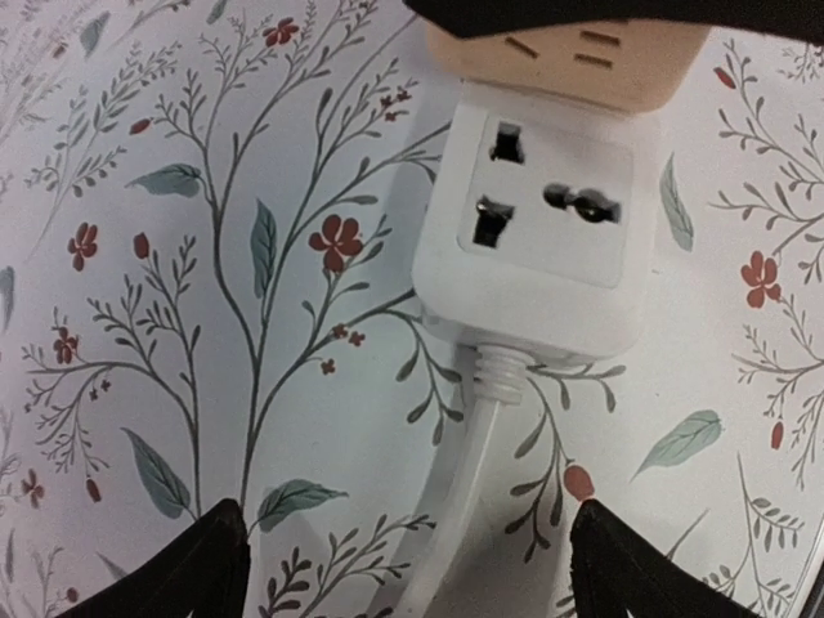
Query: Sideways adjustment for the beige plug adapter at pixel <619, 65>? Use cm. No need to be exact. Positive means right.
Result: 4
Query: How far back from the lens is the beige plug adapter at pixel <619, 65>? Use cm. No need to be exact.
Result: 7
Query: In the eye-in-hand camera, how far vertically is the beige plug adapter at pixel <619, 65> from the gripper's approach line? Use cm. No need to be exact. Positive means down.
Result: -10
